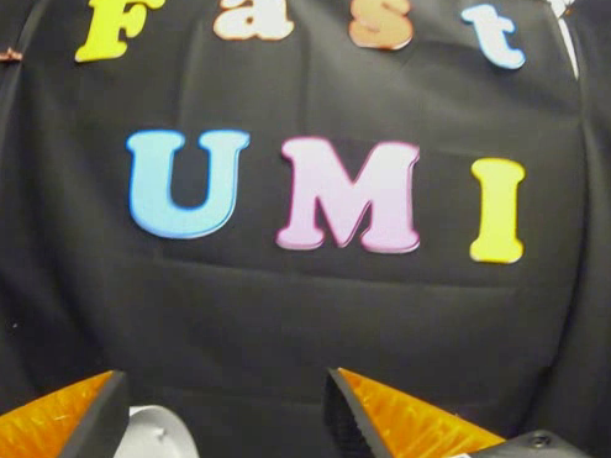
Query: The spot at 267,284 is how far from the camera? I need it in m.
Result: The range from the camera to the spot at 267,284 is 0.879 m.
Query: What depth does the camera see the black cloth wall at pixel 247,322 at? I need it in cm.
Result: The black cloth wall at pixel 247,322 has a depth from the camera of 86.3 cm.
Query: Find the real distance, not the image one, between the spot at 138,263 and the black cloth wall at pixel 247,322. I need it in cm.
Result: Measured in 3D, the distance from the spot at 138,263 to the black cloth wall at pixel 247,322 is 29.4 cm.
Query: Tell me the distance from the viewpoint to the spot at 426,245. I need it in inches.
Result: From where the picture was taken, the spot at 426,245 is about 36.6 in away.
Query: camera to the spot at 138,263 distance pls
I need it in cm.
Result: The spot at 138,263 lies at roughly 87.0 cm from the camera.
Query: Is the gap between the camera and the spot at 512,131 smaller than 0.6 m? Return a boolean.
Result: False
